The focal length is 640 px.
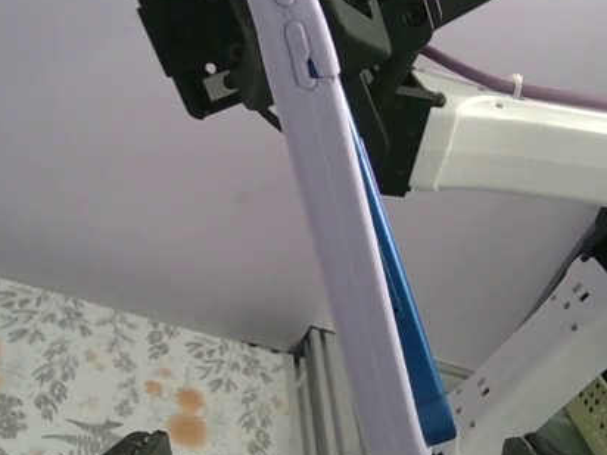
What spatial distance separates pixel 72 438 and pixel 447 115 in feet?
1.429

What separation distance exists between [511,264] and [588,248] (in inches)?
15.18

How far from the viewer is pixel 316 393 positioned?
2.431 feet

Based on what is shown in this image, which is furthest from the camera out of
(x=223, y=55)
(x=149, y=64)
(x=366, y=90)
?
(x=149, y=64)

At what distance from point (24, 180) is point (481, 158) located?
0.533 meters

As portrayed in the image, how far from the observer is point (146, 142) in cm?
69.5

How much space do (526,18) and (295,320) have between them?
452 millimetres

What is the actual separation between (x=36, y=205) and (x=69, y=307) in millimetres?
121

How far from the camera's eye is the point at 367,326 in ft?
0.404

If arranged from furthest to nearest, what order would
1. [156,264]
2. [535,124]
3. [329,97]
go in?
[156,264]
[535,124]
[329,97]

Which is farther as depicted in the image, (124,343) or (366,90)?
(124,343)

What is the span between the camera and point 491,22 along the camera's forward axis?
0.651m

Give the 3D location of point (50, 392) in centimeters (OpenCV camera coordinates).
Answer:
(-23.2, 15.2, 59.2)

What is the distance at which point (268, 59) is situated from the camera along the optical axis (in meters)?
0.114

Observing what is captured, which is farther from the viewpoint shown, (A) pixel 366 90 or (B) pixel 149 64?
(B) pixel 149 64

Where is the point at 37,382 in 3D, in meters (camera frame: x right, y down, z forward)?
(-0.246, 0.143, 0.596)

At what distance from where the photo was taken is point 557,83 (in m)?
0.691

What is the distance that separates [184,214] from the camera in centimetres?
74.2

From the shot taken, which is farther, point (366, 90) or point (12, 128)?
point (12, 128)

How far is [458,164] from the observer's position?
344mm

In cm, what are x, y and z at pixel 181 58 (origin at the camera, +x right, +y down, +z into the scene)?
(-4.4, -6.1, 23.3)

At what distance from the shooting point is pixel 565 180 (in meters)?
0.361

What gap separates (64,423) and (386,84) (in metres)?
0.441
